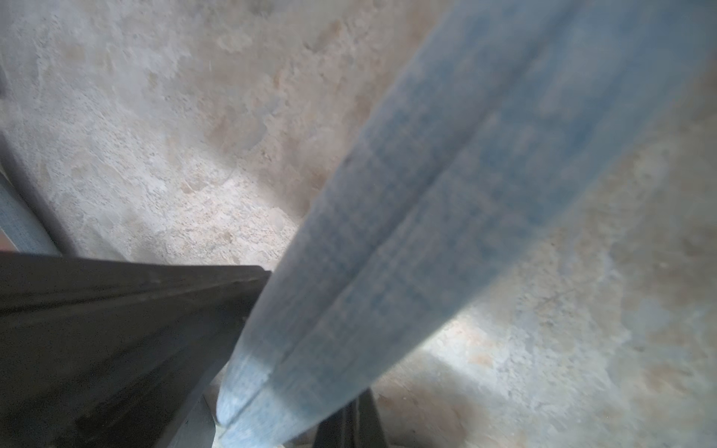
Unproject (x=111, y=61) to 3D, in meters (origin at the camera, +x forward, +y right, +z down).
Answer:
(0.151, -0.143, -0.097)

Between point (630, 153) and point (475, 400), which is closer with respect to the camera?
point (630, 153)

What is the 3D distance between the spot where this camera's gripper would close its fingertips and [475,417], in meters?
0.07

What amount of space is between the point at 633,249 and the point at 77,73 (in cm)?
30.2

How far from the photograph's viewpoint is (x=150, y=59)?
0.14m

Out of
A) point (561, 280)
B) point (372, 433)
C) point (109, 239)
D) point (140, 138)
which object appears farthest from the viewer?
point (109, 239)

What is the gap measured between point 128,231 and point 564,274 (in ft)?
0.95

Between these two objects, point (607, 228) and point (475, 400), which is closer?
point (607, 228)

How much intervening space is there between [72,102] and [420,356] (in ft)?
0.93

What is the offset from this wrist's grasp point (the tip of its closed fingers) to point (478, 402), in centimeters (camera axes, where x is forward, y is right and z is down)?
(2.1, 5.9, 2.3)

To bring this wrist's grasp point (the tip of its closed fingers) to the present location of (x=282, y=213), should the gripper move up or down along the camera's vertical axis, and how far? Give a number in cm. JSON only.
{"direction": "up", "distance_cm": 6.0}

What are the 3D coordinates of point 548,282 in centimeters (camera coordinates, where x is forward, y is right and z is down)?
(8.7, 6.9, 1.6)

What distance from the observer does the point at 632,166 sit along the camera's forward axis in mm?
69

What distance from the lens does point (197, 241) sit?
17.4cm

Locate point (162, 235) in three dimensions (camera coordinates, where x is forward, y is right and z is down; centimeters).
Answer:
(19.1, -14.2, 0.1)

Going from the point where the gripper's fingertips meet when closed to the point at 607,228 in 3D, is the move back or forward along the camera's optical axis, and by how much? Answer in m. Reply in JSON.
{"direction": "back", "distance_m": 0.020}

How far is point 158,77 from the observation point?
139 mm

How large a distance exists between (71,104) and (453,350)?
296mm

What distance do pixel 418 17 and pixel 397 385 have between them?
0.495 feet

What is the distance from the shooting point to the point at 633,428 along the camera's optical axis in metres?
0.09

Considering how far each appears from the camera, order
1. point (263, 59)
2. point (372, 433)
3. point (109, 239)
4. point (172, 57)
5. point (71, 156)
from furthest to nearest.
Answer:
point (109, 239) → point (71, 156) → point (172, 57) → point (263, 59) → point (372, 433)

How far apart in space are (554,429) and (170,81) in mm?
240

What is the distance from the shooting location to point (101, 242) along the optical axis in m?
0.24

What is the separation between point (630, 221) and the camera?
73mm

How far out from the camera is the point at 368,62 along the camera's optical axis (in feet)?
0.30

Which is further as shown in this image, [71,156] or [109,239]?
[109,239]

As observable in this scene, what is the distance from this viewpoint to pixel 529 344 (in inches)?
3.83
